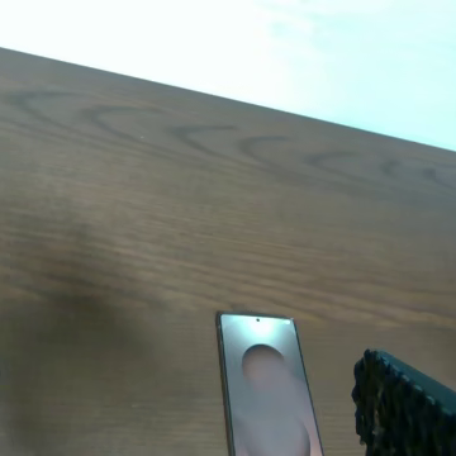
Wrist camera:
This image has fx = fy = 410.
- How far ahead of your fingertips is the phone @ (271, 430), counting only the way the gripper faces? Reply in plain English.
- Still 150 millimetres.
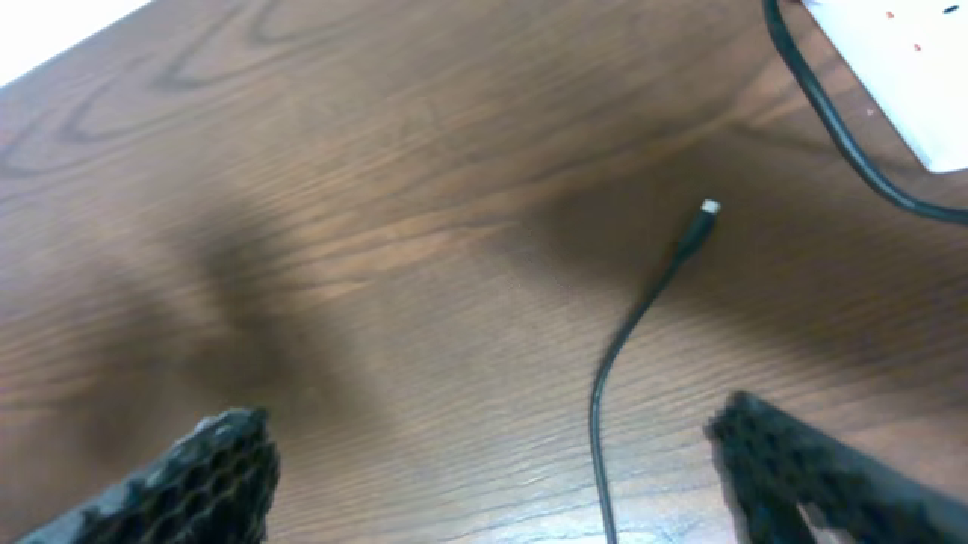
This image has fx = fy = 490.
- How far ahead of your fingertips is the white adapter @ (899, 38), counting only the way the gripper faces? Reply in plain English.
- Still 196 millimetres.
